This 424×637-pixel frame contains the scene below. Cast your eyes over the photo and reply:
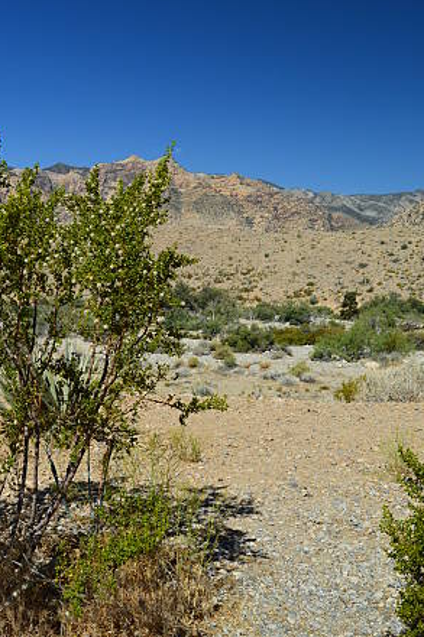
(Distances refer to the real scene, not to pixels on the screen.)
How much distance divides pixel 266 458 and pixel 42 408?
476cm

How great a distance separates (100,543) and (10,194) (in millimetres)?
2647

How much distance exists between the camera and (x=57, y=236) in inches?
172

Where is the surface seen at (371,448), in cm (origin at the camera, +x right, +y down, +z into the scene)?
(236, 193, 933)

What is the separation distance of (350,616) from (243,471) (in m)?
3.40

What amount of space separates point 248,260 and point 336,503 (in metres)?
45.3

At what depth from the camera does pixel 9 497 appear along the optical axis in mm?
6946

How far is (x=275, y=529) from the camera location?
6552 millimetres

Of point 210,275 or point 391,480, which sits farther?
point 210,275

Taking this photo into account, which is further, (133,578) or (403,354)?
(403,354)

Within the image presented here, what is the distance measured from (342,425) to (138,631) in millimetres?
6656

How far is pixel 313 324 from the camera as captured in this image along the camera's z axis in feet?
98.0

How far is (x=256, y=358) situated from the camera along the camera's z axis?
21.0 m

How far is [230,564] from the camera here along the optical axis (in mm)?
5771

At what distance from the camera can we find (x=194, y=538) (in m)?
5.95

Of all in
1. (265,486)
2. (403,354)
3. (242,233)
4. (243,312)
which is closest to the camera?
(265,486)

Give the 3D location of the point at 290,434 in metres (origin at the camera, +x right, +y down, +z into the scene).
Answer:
(1.24, 1.83, 9.95)

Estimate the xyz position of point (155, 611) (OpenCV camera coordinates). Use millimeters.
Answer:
(-412, 2148, 4625)

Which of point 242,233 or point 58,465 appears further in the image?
point 242,233

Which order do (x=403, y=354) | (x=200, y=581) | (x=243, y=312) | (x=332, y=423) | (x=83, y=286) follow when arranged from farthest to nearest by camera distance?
(x=243, y=312) > (x=403, y=354) > (x=332, y=423) > (x=200, y=581) > (x=83, y=286)

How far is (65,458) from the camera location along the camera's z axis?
8638 millimetres

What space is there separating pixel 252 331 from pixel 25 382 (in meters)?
20.1

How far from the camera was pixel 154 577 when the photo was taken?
5012mm
